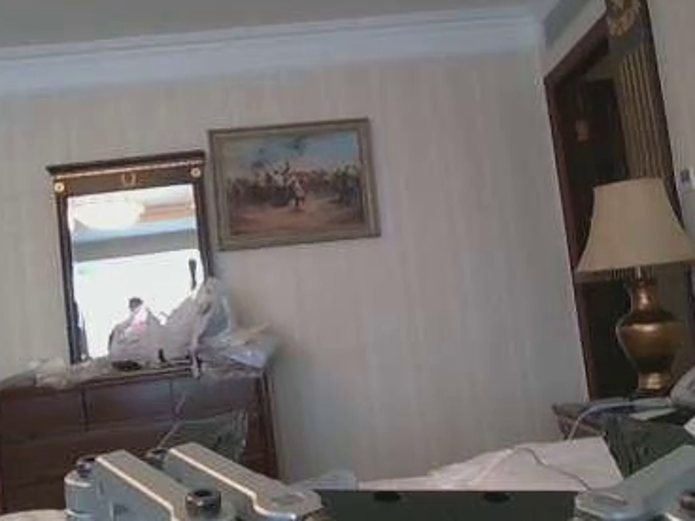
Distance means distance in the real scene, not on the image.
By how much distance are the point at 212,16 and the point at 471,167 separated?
1.483 meters

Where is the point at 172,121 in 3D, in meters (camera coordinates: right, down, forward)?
(-0.875, -0.700, 3.765)

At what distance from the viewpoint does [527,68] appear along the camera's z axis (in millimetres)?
3880

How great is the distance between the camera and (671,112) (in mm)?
2576

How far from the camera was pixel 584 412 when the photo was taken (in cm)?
230.7

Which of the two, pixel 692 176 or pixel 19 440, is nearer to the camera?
pixel 692 176

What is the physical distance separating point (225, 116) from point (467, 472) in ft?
8.509

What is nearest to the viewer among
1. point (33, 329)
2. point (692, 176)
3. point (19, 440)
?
point (692, 176)

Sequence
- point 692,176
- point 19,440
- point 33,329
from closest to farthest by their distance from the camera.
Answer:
point 692,176 < point 19,440 < point 33,329

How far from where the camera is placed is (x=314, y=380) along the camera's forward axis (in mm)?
3679

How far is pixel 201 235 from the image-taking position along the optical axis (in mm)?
3672

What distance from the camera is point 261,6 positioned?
3.542m

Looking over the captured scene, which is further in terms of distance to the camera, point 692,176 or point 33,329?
point 33,329

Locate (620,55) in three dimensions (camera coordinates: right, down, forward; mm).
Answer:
(1081, -813, 2861)

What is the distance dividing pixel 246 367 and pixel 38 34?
1.894 m

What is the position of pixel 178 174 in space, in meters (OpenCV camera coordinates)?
(-0.829, -0.425, 3.693)

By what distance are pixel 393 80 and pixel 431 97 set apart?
0.708 ft

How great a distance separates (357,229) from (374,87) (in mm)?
749

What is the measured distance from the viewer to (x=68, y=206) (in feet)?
11.992

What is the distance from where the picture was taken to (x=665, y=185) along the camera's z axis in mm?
2636

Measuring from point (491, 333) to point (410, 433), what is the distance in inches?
25.55

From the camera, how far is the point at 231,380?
10.386ft

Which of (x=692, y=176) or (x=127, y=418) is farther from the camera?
(x=127, y=418)
